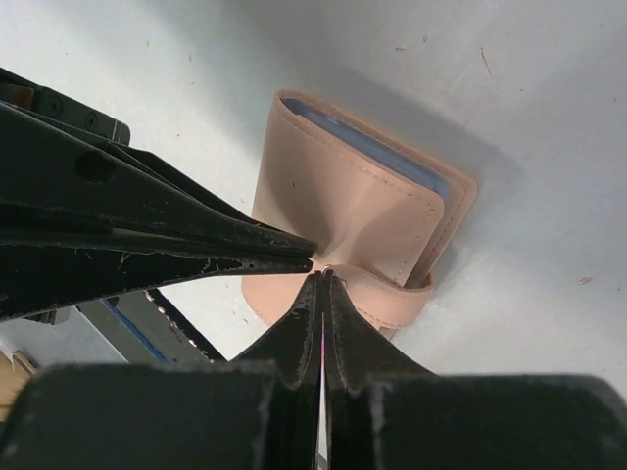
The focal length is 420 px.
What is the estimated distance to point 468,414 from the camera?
3.0cm

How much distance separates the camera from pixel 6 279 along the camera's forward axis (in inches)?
3.77

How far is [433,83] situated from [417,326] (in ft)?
0.336

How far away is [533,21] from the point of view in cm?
10.9

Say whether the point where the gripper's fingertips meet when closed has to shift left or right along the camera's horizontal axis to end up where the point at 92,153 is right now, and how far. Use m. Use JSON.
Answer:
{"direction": "left", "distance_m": 0.056}

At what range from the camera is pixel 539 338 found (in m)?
0.153

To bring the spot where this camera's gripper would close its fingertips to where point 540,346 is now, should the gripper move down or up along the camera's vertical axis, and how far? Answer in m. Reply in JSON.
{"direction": "down", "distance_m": 0.025}

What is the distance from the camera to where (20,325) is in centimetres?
56.4

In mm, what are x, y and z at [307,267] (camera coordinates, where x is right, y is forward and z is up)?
(-2, 156, -12)

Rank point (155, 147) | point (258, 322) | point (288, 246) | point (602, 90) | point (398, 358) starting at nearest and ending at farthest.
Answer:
point (398, 358)
point (602, 90)
point (288, 246)
point (155, 147)
point (258, 322)

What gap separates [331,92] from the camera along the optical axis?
15.2 centimetres

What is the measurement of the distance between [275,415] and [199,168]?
0.632 ft

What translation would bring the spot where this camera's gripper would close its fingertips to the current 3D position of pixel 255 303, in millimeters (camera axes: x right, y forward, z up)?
(-31, 51, -15)

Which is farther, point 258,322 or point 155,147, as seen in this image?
point 258,322

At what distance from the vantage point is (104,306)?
36.1 centimetres

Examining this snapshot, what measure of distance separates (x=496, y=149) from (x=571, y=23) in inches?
1.50

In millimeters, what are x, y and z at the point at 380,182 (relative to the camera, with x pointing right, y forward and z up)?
(21, 132, 16)

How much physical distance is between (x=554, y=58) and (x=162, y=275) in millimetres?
124

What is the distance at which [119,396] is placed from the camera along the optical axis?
1.26 inches

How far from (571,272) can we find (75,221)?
0.479 feet

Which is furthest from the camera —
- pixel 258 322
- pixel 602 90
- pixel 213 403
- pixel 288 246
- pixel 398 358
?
pixel 258 322

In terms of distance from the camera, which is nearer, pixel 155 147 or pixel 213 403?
pixel 213 403

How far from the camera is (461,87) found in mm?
127

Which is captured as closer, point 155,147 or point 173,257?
point 173,257

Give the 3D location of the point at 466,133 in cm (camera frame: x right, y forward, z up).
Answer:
(4.9, 13.2, 3.2)

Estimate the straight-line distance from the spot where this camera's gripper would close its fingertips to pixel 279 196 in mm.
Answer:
37
